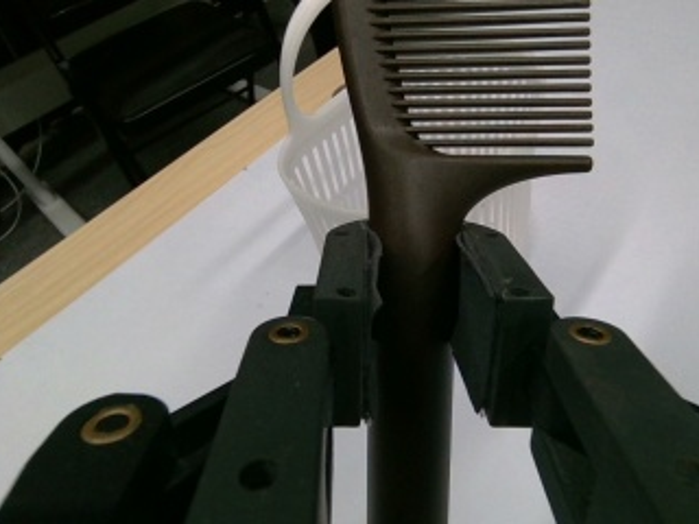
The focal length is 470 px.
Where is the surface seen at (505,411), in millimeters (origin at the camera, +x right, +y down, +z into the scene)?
(27, 26, 81)

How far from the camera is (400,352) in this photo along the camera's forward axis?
99 mm

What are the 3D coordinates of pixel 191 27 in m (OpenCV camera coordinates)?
(-0.373, -0.556, 1.136)

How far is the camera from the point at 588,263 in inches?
9.86

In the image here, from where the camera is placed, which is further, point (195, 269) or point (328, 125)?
point (195, 269)

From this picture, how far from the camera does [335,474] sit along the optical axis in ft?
0.67

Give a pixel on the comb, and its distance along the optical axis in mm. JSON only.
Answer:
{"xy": [431, 164], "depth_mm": 94}

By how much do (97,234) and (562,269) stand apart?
34.3cm

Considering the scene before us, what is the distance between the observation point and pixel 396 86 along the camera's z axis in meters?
0.10

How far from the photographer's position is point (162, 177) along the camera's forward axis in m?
0.42

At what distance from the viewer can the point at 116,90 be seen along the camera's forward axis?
3.270 feet

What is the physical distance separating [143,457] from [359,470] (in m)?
0.17

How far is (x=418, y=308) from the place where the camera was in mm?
98

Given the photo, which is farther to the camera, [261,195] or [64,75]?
[64,75]

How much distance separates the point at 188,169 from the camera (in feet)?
1.37

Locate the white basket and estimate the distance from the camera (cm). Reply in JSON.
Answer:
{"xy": [326, 164], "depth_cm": 24.0}

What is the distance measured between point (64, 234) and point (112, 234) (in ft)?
3.94

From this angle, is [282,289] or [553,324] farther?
[282,289]

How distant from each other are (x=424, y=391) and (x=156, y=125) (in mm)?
1026
